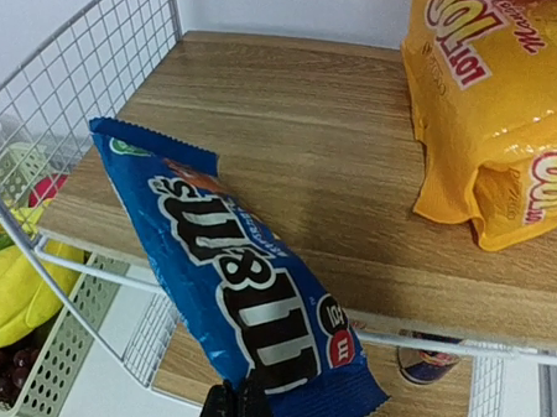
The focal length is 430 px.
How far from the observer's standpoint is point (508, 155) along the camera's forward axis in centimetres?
12.5

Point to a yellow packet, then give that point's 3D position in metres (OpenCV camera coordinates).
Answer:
(506, 110), at (0.077, -0.031, 0.126)

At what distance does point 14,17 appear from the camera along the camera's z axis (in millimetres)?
361

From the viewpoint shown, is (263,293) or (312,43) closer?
(263,293)

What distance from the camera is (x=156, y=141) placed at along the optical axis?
0.148m

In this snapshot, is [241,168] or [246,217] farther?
[241,168]

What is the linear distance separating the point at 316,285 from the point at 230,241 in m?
0.030

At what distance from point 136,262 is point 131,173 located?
0.201ft

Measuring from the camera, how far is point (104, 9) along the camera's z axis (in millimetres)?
349

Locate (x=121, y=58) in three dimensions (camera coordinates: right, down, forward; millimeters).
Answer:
(-158, -152, 394)

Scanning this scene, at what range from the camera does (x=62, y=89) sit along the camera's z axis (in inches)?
17.14

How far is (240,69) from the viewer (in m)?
0.252

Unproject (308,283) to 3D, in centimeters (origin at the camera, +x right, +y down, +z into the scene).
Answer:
(0.9, 2.3, 12.8)

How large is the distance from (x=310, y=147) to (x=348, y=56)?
0.091 m

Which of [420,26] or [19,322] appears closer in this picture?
[420,26]

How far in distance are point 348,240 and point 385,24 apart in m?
0.231

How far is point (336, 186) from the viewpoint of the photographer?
0.628 feet

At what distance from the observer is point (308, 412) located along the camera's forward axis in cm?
10.4
